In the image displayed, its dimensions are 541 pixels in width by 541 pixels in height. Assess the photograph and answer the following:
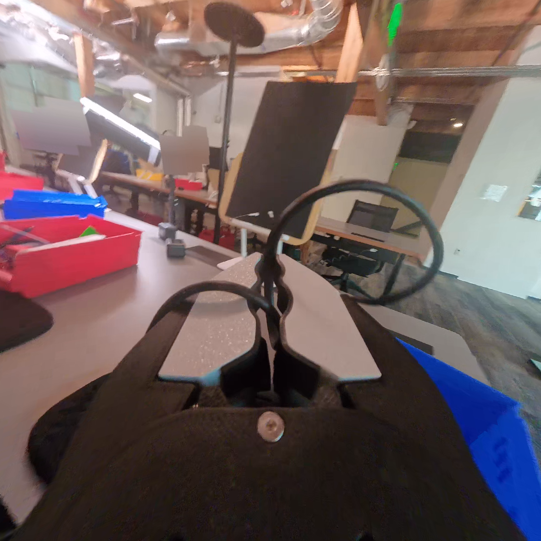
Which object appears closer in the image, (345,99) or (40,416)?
(40,416)

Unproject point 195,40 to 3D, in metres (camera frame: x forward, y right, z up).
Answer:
(3.288, -1.084, 3.325)

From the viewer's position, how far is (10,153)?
3975 mm

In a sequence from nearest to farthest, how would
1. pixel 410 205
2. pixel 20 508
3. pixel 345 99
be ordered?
pixel 410 205 < pixel 20 508 < pixel 345 99

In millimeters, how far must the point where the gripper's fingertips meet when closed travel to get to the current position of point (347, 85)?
721

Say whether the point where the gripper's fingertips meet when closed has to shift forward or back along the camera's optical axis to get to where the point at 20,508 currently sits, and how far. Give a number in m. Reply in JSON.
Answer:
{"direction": "forward", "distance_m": 0.058}

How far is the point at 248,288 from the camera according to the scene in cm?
9.5

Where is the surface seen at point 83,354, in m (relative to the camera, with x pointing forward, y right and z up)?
(0.361, -0.296, -0.133)

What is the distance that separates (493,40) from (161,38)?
501.5 cm

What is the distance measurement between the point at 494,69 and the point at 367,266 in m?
3.609

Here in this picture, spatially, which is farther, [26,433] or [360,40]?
[360,40]

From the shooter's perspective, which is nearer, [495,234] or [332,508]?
[332,508]

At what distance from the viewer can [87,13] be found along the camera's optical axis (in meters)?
3.758

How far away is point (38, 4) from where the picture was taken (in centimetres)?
307.8

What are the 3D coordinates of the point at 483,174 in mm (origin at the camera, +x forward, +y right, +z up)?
(3578, 3351, 1517)

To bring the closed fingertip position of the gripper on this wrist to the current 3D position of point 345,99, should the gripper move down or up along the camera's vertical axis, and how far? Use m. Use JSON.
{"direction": "up", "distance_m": 0.458}

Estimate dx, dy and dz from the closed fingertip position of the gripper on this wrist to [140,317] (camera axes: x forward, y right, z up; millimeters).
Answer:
(322, -267, -105)

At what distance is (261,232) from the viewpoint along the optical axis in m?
0.706

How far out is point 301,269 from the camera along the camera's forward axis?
0.365 feet

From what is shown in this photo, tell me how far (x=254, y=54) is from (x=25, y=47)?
4305 mm

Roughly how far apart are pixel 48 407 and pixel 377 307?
75.7 centimetres

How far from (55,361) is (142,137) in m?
0.864

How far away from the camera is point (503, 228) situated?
11.861 ft

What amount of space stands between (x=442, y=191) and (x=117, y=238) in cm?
558.1

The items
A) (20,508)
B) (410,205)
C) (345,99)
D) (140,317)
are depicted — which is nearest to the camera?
(410,205)

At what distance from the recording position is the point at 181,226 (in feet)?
9.885

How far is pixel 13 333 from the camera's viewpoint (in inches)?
13.74
